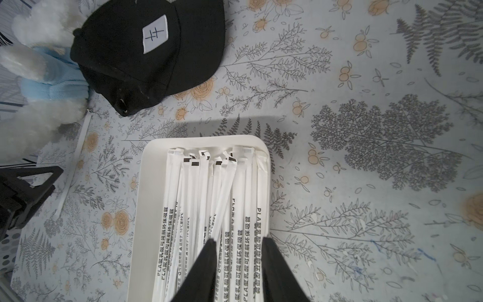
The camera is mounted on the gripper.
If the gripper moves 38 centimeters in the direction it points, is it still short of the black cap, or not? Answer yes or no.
no
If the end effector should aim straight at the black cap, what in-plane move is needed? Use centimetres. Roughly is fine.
15 centimeters left and 10 centimeters up
